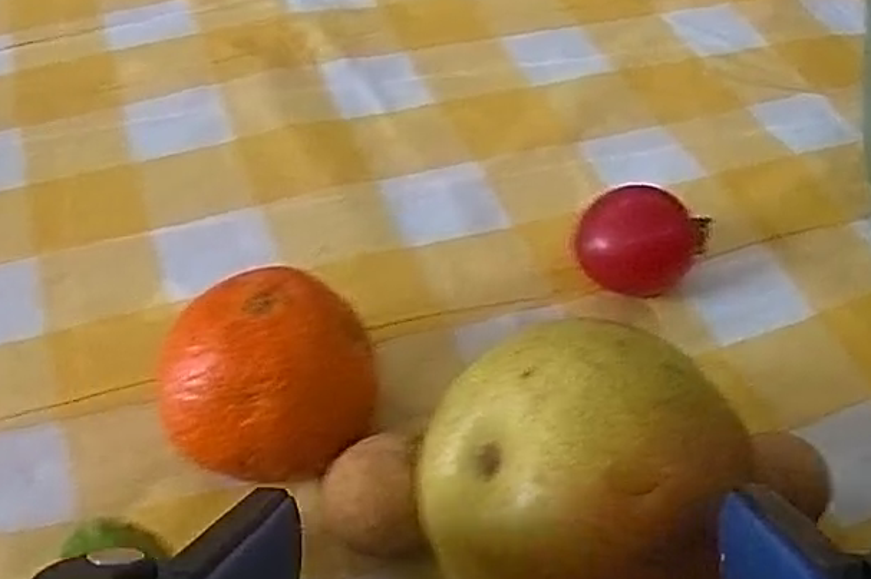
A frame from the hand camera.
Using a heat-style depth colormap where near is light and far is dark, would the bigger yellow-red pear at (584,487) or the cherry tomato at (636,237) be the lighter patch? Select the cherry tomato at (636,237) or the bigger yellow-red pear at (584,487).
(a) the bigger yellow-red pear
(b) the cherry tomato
a
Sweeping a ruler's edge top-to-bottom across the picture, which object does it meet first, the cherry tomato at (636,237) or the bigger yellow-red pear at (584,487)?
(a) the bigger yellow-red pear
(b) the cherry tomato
b
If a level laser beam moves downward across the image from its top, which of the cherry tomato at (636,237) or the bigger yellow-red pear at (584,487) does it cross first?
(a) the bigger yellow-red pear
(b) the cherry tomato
b
